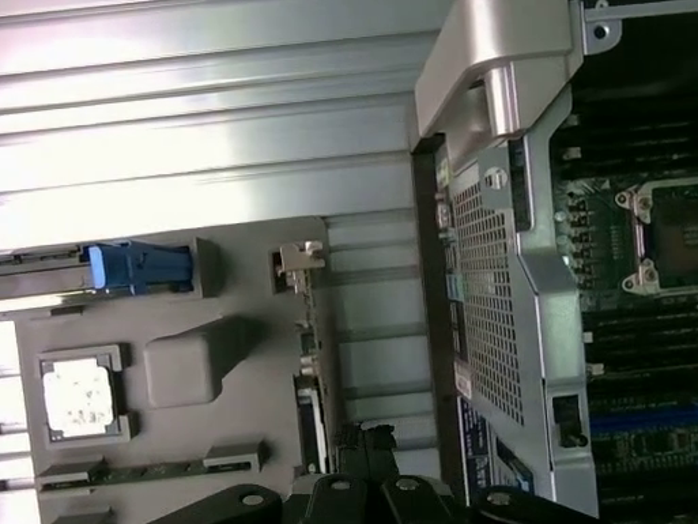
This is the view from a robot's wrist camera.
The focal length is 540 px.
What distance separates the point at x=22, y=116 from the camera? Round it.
The camera is 37 cm from the point at x=22, y=116.

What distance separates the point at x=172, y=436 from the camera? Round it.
The camera is 36 cm from the point at x=172, y=436.

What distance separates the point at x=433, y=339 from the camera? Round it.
The camera is 35 cm from the point at x=433, y=339.

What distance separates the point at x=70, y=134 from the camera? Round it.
The camera is 37 cm from the point at x=70, y=134.

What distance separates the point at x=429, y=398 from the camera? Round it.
The camera is 37 cm from the point at x=429, y=398.

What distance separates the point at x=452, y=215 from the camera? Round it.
The camera is 32 cm from the point at x=452, y=215.

